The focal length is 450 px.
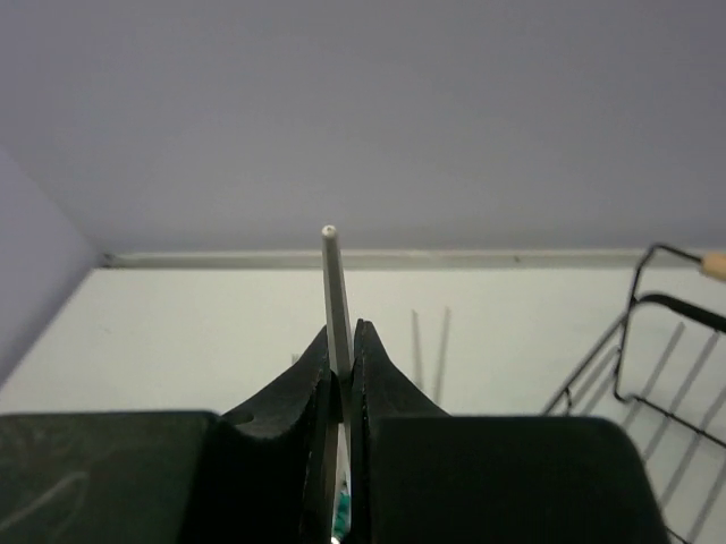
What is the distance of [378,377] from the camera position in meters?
0.096

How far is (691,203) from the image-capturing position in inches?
20.48

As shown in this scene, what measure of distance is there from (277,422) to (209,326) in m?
0.653

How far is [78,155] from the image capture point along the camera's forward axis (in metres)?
0.729

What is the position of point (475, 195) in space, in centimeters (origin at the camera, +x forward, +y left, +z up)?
(59.2, -14.6, 10.5)

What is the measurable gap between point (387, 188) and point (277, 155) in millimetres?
161

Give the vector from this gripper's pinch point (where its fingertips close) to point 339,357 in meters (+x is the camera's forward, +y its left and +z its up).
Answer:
(-0.040, 0.001, -0.001)

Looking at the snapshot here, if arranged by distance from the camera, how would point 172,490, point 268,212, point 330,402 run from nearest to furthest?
point 172,490 < point 330,402 < point 268,212

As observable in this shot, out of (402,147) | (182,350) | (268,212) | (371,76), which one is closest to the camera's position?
(371,76)

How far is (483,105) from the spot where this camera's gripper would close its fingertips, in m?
0.429

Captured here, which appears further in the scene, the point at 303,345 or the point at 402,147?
the point at 303,345

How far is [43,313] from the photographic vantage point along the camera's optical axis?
747 millimetres

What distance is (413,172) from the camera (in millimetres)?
591

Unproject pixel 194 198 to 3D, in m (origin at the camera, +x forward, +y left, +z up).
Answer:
(0.735, 0.281, 0.126)

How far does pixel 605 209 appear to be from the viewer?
556 millimetres

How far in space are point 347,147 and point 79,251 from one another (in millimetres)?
554

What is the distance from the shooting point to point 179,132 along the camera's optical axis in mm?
638

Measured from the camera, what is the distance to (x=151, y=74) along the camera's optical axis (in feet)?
1.893

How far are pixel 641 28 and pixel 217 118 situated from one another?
49.5cm

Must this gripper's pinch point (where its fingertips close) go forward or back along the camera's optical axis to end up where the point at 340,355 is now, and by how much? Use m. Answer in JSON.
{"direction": "back", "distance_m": 0.038}

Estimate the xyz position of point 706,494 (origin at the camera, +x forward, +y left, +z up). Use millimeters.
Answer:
(393, -302, -195)

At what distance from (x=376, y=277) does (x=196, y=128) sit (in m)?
0.331

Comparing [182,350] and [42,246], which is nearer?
[182,350]

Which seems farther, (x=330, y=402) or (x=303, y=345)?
(x=303, y=345)

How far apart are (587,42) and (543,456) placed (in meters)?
0.501

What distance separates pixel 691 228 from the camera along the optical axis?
0.544 metres

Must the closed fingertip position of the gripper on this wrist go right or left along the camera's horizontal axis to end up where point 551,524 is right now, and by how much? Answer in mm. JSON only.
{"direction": "right", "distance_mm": 17}
